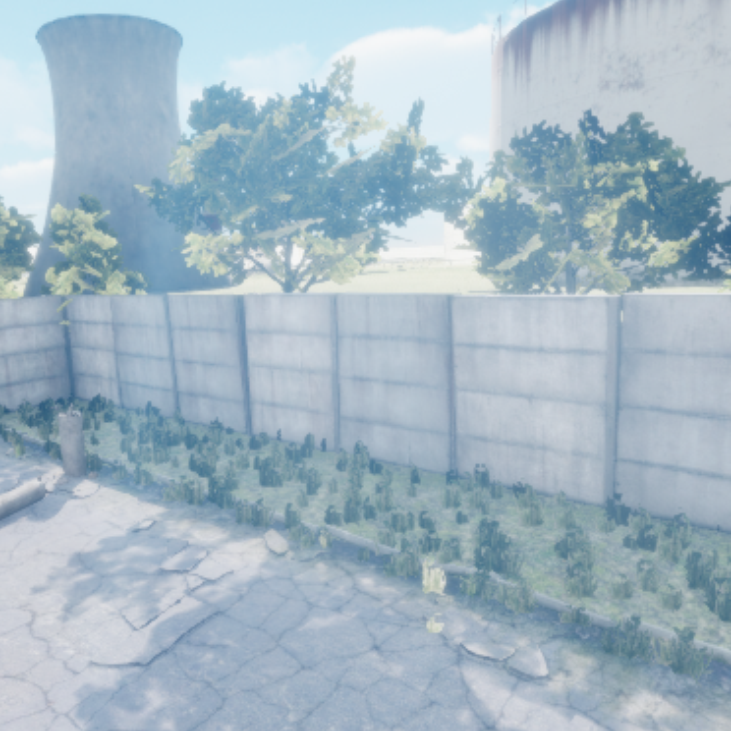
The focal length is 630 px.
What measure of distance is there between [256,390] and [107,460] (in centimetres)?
413

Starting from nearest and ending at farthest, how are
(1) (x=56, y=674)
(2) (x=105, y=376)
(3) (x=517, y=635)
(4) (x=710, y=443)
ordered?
(1) (x=56, y=674) < (3) (x=517, y=635) < (4) (x=710, y=443) < (2) (x=105, y=376)

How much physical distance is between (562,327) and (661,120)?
64830 mm

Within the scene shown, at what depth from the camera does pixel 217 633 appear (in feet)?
25.3

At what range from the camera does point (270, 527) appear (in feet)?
35.5

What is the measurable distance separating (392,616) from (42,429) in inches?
489

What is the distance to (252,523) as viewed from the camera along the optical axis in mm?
10733

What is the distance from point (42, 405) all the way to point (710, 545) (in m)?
17.5

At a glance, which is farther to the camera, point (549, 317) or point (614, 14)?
point (614, 14)

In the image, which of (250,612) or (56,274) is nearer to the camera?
(250,612)

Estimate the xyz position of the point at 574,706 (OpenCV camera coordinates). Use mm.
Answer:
(2042, 3439, 6772)

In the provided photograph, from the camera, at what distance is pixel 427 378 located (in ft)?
43.8

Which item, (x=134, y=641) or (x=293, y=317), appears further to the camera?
(x=293, y=317)

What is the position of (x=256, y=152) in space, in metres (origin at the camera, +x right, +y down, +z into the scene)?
(-2.67, -5.10, 14.77)

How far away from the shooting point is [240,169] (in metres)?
15.4

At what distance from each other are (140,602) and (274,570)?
199cm

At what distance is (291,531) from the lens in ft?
33.6

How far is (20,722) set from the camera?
19.8 feet

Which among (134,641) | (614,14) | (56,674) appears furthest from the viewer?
(614,14)

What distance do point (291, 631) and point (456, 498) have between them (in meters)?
4.77

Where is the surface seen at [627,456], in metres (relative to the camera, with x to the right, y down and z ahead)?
(4.33, 1.55, 11.51)

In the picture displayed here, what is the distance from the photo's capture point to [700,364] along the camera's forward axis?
35.2 feet

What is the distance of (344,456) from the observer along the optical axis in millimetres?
14150
